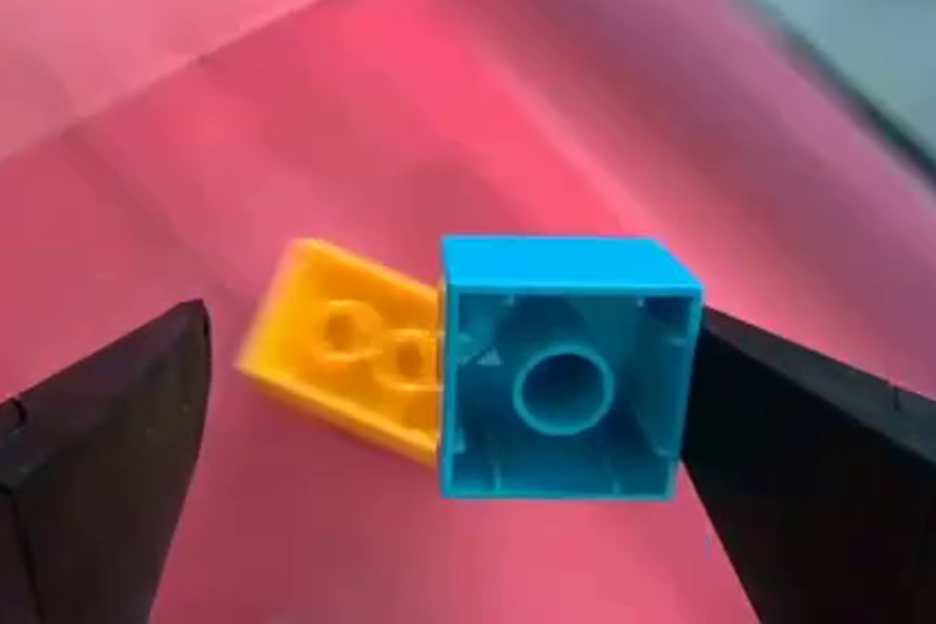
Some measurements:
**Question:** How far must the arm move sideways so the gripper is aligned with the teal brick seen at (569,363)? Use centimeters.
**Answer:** Right: 1.5 centimeters.

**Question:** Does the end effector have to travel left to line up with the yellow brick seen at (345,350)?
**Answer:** Yep.

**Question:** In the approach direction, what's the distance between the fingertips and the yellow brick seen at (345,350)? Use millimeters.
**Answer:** 41 millimeters.

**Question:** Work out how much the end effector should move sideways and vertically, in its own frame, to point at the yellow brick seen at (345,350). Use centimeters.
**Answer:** Left: 1.8 centimeters, then down: 2.7 centimeters.

